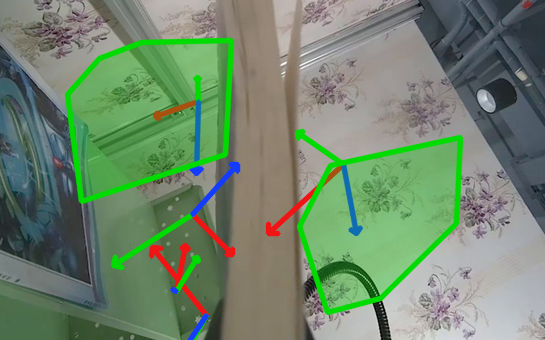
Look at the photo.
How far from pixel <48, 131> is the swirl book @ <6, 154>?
About 7.1 centimetres
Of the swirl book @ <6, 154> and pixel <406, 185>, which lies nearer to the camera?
The swirl book @ <6, 154>
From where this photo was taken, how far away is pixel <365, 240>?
About 79.3 centimetres
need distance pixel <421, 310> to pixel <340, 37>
About 53.7 centimetres
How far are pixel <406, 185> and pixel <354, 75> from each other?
About 24.5 centimetres
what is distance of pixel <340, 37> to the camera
About 81.9 centimetres
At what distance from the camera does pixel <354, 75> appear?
About 83.6 centimetres
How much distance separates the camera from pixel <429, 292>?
About 78.2 centimetres
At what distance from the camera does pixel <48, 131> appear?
About 33.0 centimetres
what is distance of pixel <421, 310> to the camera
About 77.7 centimetres
